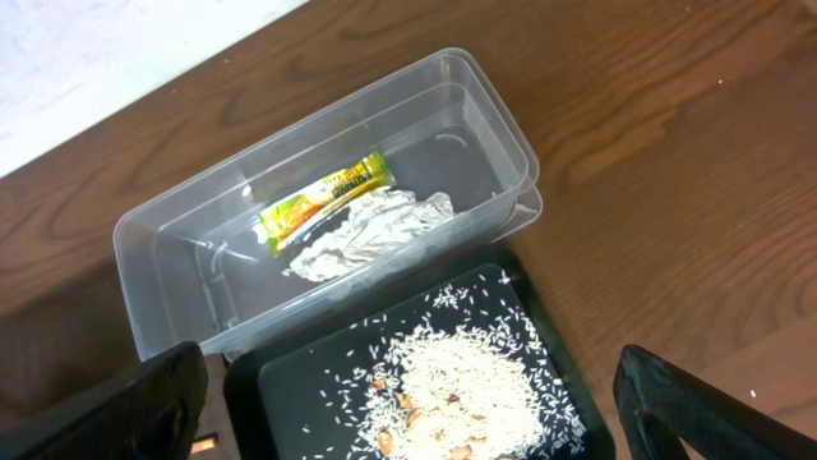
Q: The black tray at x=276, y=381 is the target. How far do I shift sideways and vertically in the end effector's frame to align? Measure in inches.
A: In the gripper's frame, pointing the fingers straight at the black tray at x=276, y=381 calls for a shift of 4.7 in to the left and 8.3 in down.
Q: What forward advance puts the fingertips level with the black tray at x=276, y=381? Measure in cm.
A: In the pointing direction, the distance still to close between the jaws and the black tray at x=276, y=381 is 21.1 cm.
